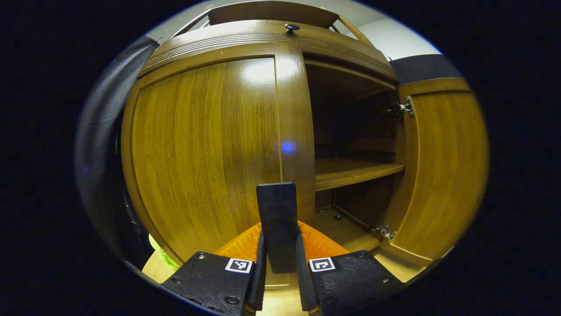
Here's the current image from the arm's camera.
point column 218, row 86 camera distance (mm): 101
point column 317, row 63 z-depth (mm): 142
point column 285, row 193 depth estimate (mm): 94
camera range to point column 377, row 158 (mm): 295
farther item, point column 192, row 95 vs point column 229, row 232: point column 229, row 232
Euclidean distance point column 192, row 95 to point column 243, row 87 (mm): 49
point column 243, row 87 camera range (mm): 106
